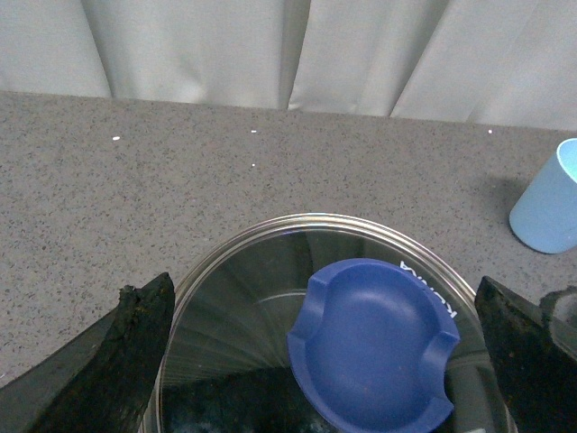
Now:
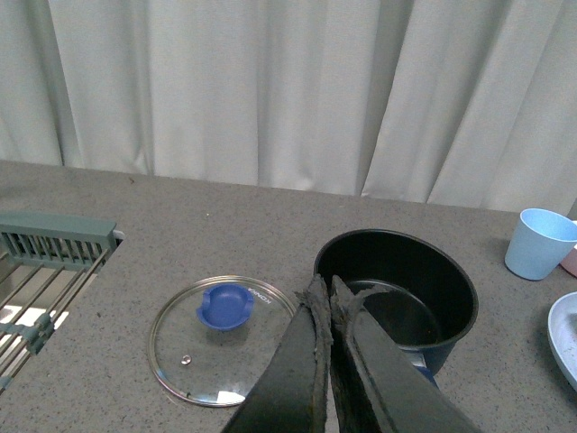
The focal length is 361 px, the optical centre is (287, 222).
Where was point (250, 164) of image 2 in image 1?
[81, 58]
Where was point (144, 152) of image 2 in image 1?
out of view
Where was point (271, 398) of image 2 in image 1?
on the gripper
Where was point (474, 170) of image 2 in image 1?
[472, 61]
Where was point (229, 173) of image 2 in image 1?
[49, 76]
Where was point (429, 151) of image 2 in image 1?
[402, 27]
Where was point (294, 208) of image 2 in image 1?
[170, 141]
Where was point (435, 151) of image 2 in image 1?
[411, 27]
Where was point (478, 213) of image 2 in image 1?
[465, 131]
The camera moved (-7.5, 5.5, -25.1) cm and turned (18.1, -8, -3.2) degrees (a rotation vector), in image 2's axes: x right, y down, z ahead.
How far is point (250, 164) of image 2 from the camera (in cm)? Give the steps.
Same point in image 1: (81, 58)
Lens distortion: small
With the camera's turn undone = (81, 58) rotated by (-18.1, 8, 3.2) degrees = (162, 180)
Disparity in x = 162 - 250 = -88 px
Pixels from centre = 162 - 287 = -125 px
Depth = (focal length · move right - pixels from centre · move ahead) / disparity = (361 · (-7.5) - (-125) · (-25.1)) / (-88) = (-2707.5 - 3137.5) / (-88) = -5845 / (-88) = 66.4 cm
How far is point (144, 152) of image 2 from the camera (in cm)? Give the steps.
Same point in image 1: out of view, so can't triangulate
Depth by eye ≈ 68.7 cm
